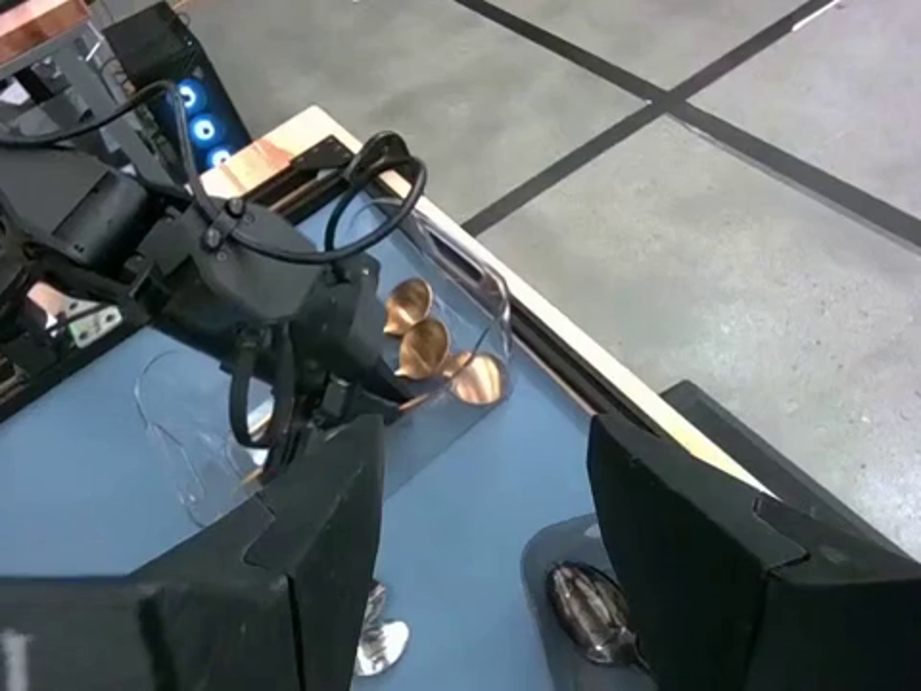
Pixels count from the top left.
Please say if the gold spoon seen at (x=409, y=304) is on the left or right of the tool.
The gold spoon seen at (x=409, y=304)? left.

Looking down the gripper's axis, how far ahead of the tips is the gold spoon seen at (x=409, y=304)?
41.4 cm more.

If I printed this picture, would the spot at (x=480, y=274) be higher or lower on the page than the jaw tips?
The spot at (x=480, y=274) is higher in the picture.

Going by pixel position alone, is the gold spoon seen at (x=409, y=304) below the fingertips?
No.

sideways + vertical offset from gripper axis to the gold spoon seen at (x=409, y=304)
You'd move 3.8 cm to the left and 10.3 cm down.

